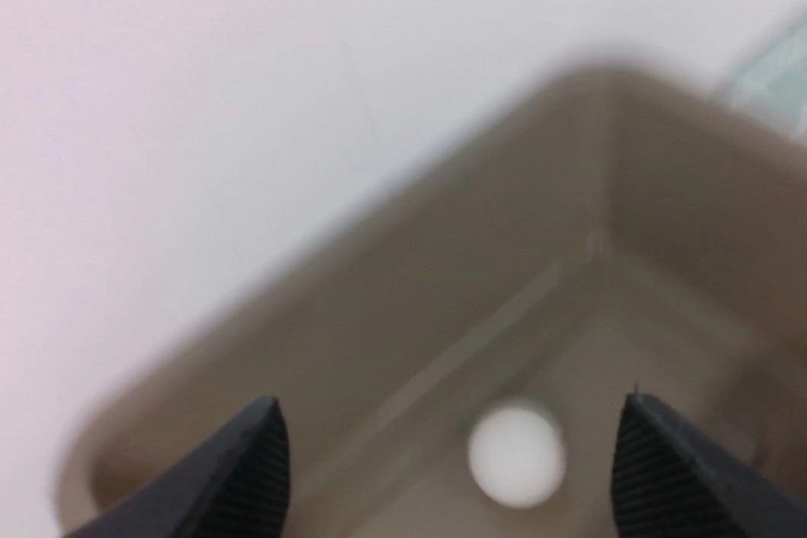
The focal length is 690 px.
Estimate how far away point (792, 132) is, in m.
0.275
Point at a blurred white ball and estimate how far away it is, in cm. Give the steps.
Position in the image: (515, 454)
Opposite edges: (481, 417), (555, 491)
Size in the image = sqrt((555 - 481)^2 + (491 - 417)^2) = 105 px
Physical size: about 4.2 cm
Depth = focal length * physical size / size in the image = 690 * 4.2 / 105 = 27.6 cm
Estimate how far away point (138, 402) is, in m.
0.244
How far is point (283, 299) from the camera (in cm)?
26.2
